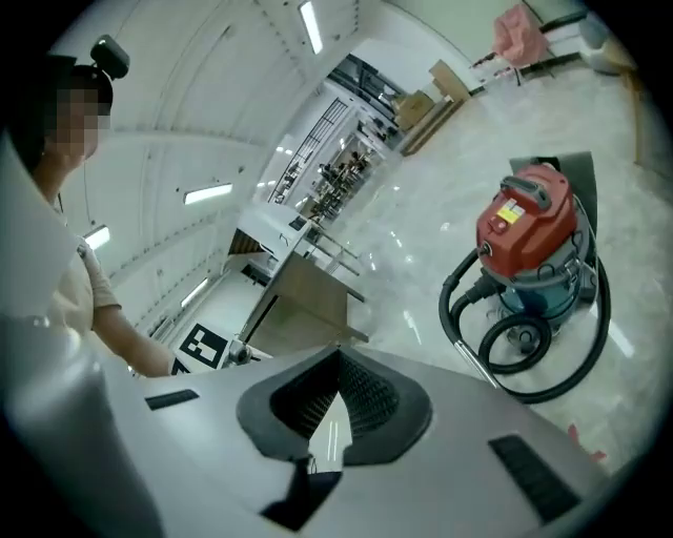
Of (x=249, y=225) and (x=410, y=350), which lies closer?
(x=410, y=350)

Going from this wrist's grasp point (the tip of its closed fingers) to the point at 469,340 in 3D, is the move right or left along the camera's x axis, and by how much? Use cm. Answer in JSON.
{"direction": "right", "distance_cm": 55.1}

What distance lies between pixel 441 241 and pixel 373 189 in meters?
3.203

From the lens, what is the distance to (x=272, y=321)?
102.7cm

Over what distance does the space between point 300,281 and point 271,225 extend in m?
3.742

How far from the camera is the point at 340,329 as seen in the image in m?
0.992

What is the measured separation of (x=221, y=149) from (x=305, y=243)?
2.559 metres

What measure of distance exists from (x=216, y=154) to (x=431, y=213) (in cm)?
339.1

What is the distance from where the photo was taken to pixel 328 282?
3.975ft

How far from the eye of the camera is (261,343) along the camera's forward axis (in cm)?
123.0

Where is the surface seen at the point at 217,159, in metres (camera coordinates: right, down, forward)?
(-2.147, -1.978, 2.124)

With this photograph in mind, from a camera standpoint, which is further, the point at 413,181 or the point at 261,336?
the point at 413,181

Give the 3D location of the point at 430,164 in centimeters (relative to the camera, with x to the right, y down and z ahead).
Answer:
(123.7, -139.2, 171.6)

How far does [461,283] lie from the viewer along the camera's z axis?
694mm

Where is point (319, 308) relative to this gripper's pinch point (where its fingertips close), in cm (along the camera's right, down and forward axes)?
(-10.4, 18.8, 86.1)

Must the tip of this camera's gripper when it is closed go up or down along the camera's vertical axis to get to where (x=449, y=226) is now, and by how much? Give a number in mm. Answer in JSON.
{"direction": "up", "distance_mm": 352}

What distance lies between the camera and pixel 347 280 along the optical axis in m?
1.934

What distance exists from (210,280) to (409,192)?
6.302 metres

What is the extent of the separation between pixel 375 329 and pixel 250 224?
4.515m

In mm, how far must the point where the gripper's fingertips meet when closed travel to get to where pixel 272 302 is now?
899

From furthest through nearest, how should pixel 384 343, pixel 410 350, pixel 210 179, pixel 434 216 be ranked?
pixel 210 179 → pixel 434 216 → pixel 384 343 → pixel 410 350

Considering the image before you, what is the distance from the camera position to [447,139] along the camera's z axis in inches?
65.30

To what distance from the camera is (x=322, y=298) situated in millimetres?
1037

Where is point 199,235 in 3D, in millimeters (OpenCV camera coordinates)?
(-3228, -787, 3028)

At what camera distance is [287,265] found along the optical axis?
103.5 cm

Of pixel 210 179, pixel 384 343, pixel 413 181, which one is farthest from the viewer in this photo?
pixel 210 179

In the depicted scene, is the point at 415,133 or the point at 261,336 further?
the point at 415,133
